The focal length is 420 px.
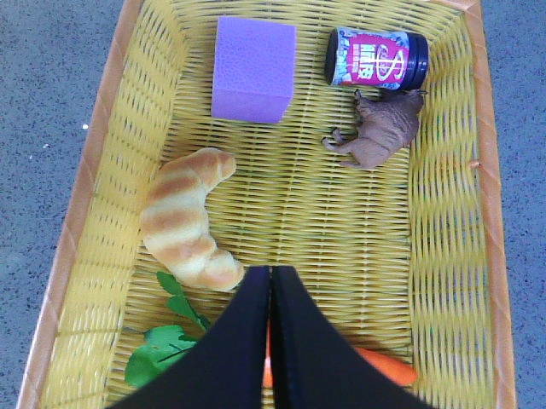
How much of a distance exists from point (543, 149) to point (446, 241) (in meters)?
0.161

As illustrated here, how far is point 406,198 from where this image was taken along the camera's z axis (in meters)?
0.360

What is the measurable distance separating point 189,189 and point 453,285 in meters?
0.204

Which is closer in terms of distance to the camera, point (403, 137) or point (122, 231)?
point (122, 231)

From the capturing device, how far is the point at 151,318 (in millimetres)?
311

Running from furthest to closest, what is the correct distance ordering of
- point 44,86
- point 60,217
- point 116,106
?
point 44,86, point 60,217, point 116,106

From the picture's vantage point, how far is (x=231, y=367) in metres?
0.067

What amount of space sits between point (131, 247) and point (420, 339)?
22.7 cm

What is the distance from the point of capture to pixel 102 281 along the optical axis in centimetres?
28.6

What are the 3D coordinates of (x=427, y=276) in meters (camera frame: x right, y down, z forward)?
(0.122, 0.063, 0.326)

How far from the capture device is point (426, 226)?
0.338 meters

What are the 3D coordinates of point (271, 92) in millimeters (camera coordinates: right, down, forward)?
(1, -76, 314)

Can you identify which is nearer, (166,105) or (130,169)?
(130,169)

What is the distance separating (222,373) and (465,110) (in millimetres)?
332

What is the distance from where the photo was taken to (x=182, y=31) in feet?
1.198

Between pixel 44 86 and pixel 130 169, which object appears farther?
pixel 44 86

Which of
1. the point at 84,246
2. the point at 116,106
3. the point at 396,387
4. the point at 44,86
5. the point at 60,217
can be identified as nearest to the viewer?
the point at 396,387

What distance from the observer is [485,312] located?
28.4 centimetres

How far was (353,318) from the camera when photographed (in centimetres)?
32.7

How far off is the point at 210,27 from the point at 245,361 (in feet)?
1.140

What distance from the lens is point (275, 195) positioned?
351 millimetres

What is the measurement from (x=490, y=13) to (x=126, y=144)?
381 mm

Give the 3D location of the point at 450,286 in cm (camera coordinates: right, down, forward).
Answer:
(13.2, 6.7, 30.8)
